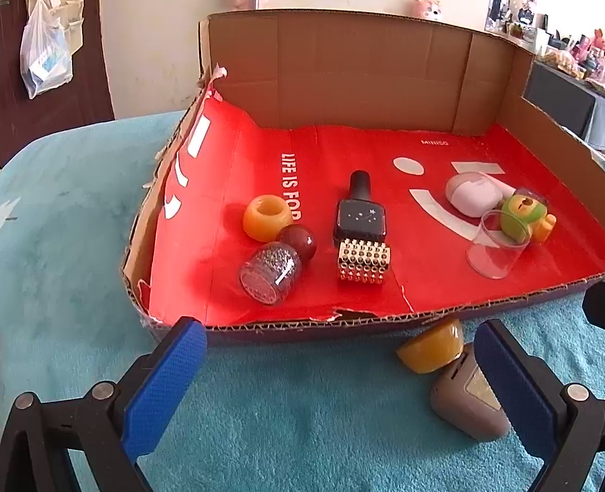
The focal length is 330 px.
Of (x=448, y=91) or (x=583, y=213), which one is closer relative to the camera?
(x=583, y=213)

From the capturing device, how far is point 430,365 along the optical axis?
14.5cm

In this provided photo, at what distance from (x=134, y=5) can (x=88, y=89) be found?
15.81 inches

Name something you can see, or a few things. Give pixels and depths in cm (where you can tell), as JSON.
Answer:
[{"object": "white case", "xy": [471, 193], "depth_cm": 24.0}, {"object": "orange ring", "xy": [265, 218]}, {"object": "black bottle", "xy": [360, 217], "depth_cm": 21.5}, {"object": "amber cap", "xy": [431, 348], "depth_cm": 14.4}, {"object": "cardboard box", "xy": [368, 70], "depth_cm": 30.5}, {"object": "gold studded cylinder", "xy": [363, 262], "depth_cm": 18.7}]

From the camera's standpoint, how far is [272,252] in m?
0.18

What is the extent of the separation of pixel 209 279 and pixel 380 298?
4.04 inches

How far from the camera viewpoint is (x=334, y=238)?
0.705ft

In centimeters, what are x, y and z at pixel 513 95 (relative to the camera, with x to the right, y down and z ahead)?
(25.2, -18.1, 30.4)

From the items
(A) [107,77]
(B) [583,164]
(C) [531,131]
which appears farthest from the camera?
(A) [107,77]

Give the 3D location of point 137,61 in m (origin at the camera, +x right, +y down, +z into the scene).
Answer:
(-0.754, -0.785, 1.140)

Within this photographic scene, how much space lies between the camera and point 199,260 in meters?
0.19

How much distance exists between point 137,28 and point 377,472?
1554 millimetres

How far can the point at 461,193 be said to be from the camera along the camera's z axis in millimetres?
243

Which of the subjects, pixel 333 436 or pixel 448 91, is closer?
pixel 333 436

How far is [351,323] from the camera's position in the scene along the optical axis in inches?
5.53

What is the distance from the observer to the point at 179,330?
10.1cm

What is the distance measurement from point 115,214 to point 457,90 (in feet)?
1.26

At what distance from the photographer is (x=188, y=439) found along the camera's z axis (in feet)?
0.44
